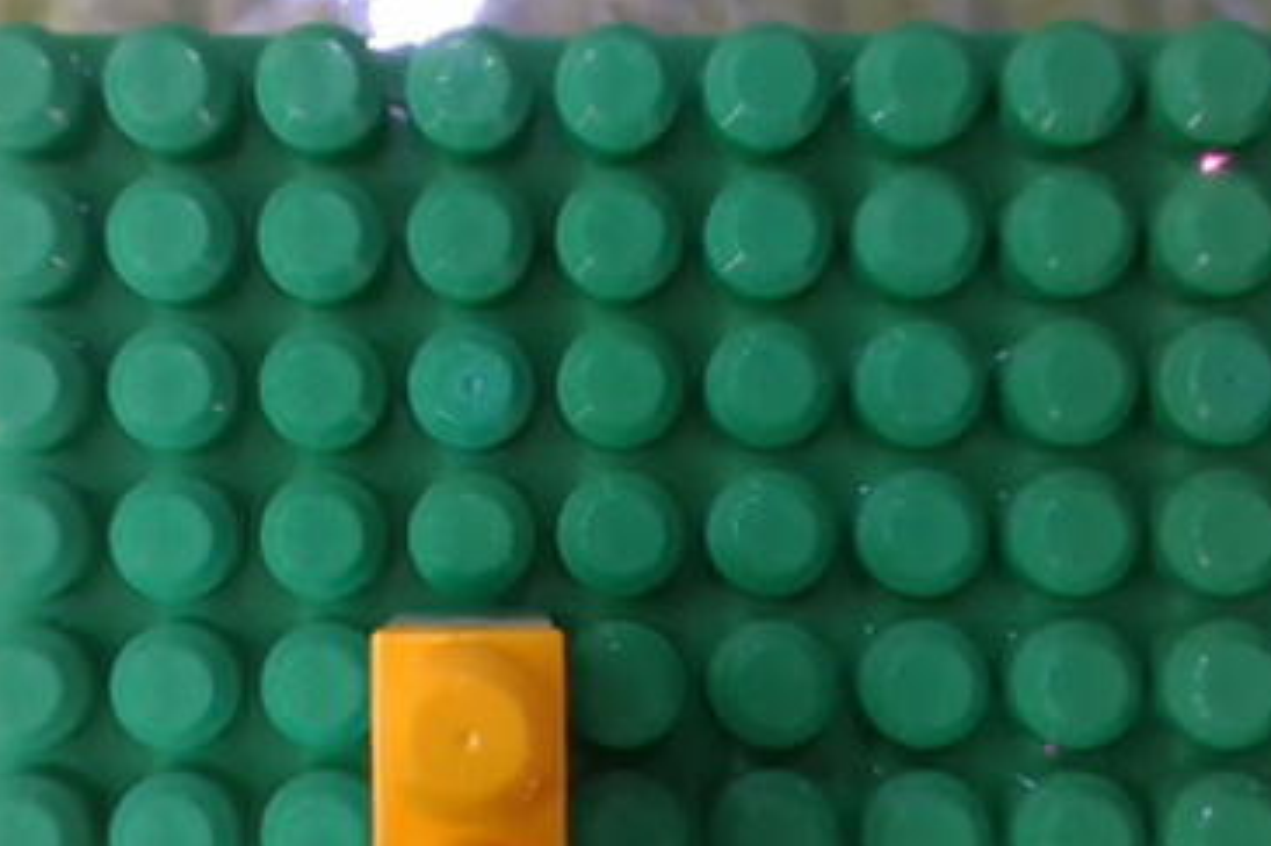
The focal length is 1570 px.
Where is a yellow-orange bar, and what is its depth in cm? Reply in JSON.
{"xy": [468, 677], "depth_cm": 23.9}
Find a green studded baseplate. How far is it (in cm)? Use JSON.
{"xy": [980, 377], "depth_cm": 33.0}
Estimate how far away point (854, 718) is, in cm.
33.4
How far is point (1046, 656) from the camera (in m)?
0.33
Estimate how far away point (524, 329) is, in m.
0.34
